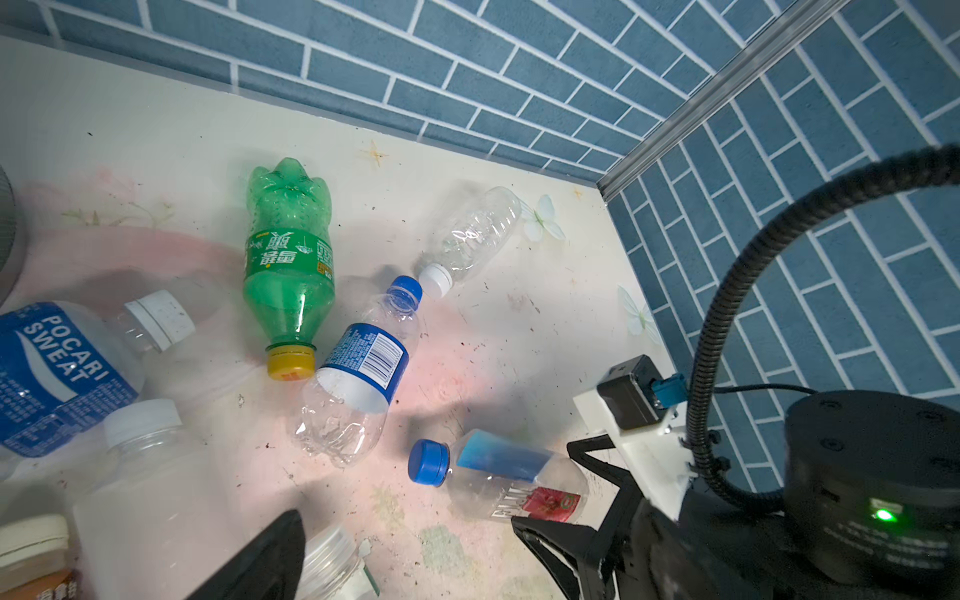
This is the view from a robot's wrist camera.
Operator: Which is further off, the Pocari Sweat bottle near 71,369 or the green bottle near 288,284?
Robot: green bottle
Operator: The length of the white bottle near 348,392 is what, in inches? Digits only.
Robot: 5.8
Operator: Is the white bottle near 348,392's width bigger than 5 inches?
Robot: nope
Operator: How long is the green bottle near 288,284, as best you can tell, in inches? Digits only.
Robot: 6.5
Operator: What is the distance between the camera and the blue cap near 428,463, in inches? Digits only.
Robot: 9.9
